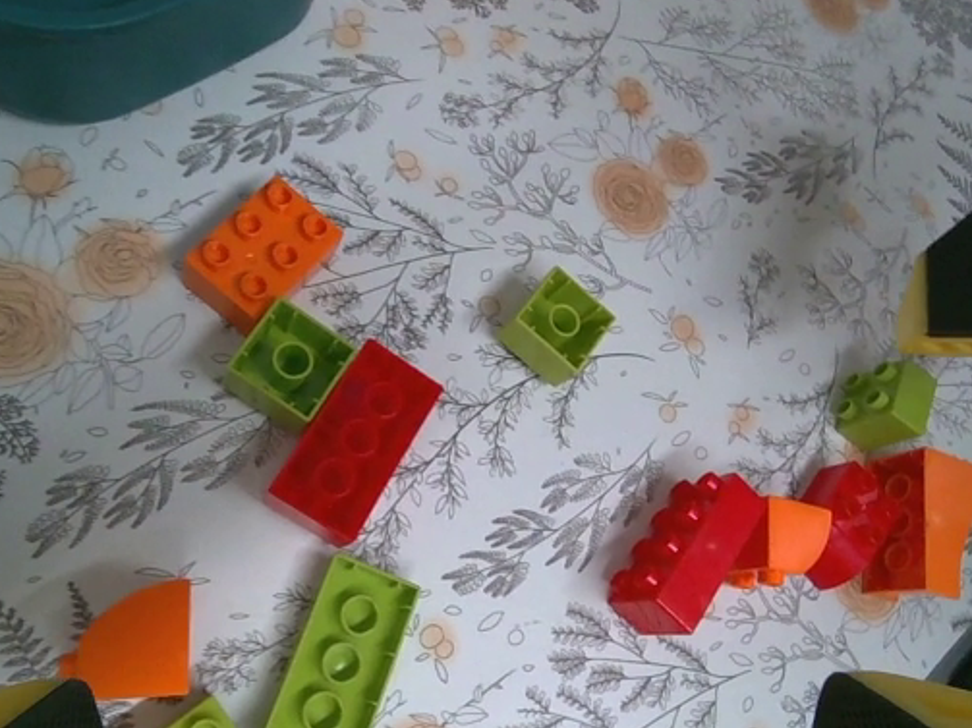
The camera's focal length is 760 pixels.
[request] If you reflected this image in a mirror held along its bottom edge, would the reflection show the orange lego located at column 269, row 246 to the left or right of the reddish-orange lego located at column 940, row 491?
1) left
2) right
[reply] 1)
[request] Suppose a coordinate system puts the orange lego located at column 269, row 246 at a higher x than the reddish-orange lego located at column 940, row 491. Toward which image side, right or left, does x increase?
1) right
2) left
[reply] 2)
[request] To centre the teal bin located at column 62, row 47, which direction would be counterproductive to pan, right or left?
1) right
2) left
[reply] 1)
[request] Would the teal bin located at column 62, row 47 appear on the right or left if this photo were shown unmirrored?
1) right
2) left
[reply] 2)
